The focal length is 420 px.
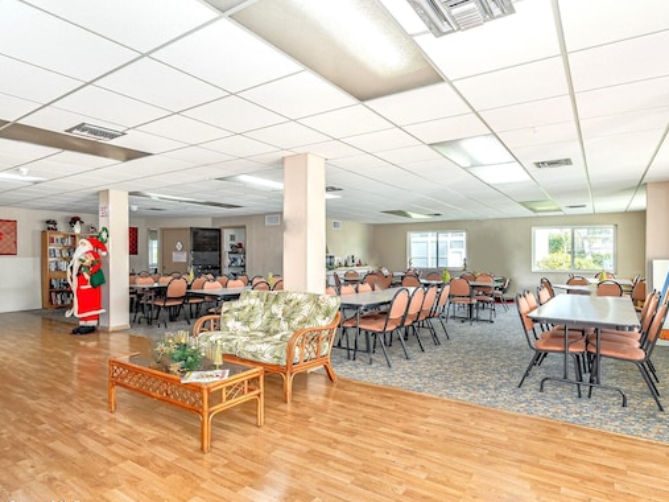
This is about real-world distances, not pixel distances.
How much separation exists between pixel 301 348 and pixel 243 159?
2416mm

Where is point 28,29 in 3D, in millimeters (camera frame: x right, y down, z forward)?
(-1551, -1119, 2127)

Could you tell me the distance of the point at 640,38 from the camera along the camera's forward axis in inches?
89.6

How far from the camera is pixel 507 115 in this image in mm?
3538

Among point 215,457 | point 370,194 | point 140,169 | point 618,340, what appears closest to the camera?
point 215,457

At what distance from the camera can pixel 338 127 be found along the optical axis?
382cm

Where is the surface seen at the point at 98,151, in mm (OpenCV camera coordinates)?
(-2641, -1112, 4690)

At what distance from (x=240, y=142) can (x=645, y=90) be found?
338 cm

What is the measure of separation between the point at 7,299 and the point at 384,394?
9721 mm

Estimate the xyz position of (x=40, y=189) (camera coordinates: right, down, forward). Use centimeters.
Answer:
(-497, -103, 707)

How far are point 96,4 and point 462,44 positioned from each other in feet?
6.02

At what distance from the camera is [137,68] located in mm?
2593

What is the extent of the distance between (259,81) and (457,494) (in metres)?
2.76

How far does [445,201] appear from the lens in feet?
29.3

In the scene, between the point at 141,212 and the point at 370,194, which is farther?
the point at 141,212

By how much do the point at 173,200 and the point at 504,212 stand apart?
8.22 meters

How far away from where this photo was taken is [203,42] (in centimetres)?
230

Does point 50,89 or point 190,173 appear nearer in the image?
point 50,89

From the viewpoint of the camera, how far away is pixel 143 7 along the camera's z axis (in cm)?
196

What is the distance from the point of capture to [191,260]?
41.0ft

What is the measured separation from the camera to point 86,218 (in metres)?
10.9

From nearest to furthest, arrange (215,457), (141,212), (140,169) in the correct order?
(215,457) < (140,169) < (141,212)
